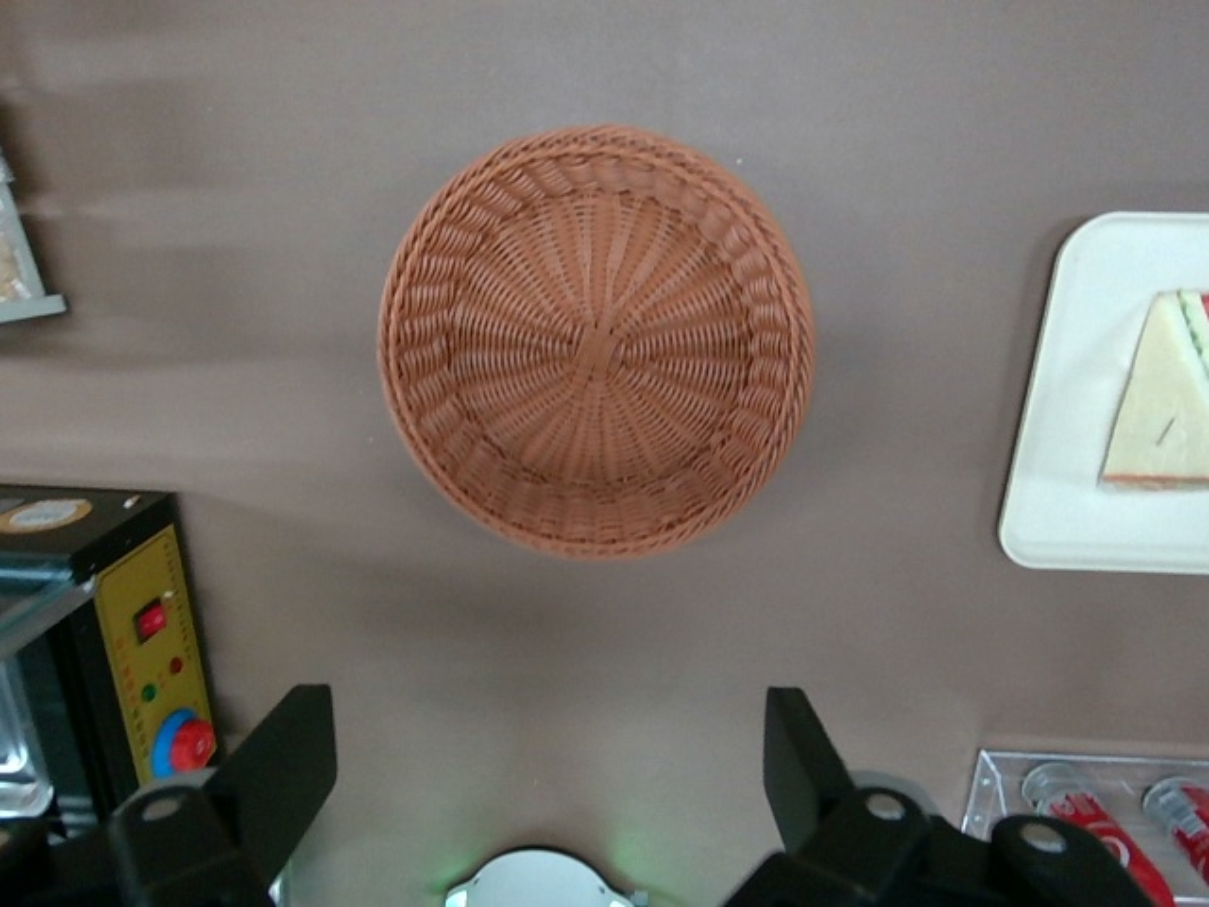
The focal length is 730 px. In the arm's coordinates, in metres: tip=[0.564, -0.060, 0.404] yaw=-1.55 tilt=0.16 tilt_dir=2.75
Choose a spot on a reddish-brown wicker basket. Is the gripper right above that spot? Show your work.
Reddish-brown wicker basket: at (599, 339)
Spot straight below the gripper: (624, 368)
Offset right in the image ≈ -0.018 m
Offset up in the image ≈ 0.021 m
Image right, in the arm's axes = (cos(yaw), sin(yaw)) = (cos(-1.55), sin(-1.55)) = (0.021, -1.000)
Image up, in the arm's axes = (-sin(yaw), cos(yaw)) = (1.000, 0.021)
Move = offset right * image right + offset up * image up = -0.018 * (0.021, -1.000) + 0.021 * (1.000, 0.021) = (0.021, 0.018) m
Target = tip + move = (0.564, -0.060) + (0.021, 0.018) = (0.585, -0.042) m
Distance to move = sqrt(0.021^2 + 0.018^2) = 0.028 m
Lined up (within 0.02 m)? 0.028 >= 0.02, so no
